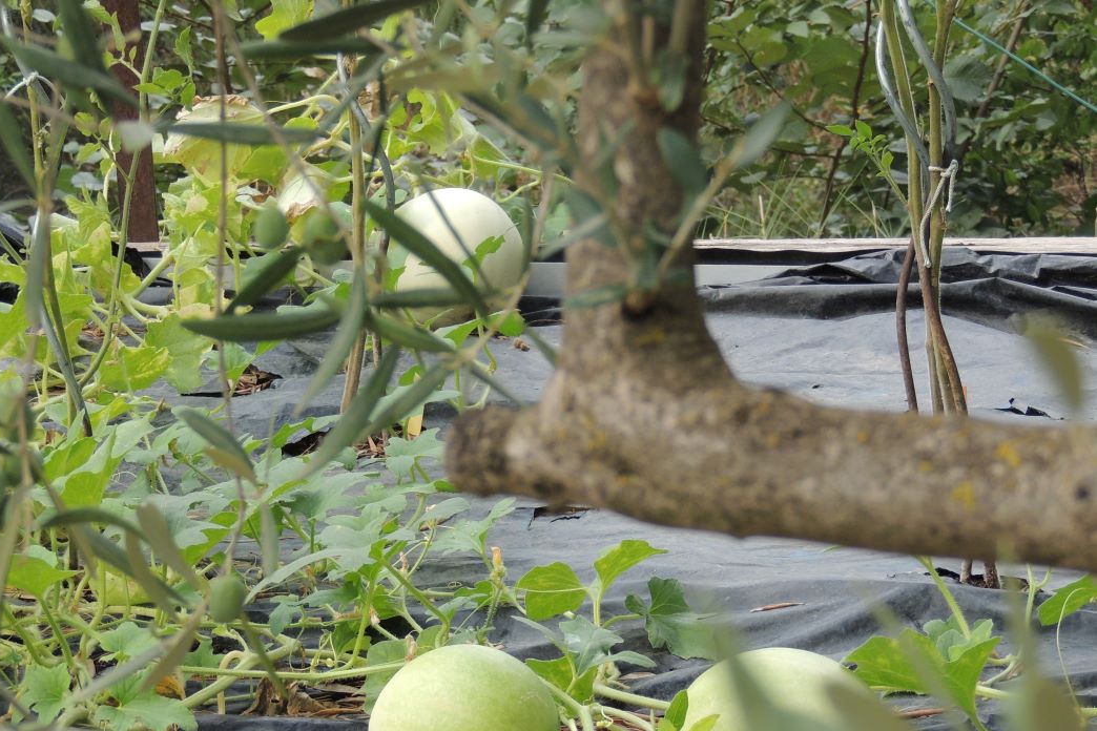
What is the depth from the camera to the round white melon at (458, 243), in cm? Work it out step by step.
Opposite edges: (459, 187), (459, 322)
Actual size parallel to the image plane ≈ 27.3 cm
Size in pixels = 322 − 187 = 135 px
Focal length ≈ 2560 px
Distance from the camera = focal length × actual size ÷ size in pixels = 2560 × 27.3 ÷ 135 = 517.7 cm
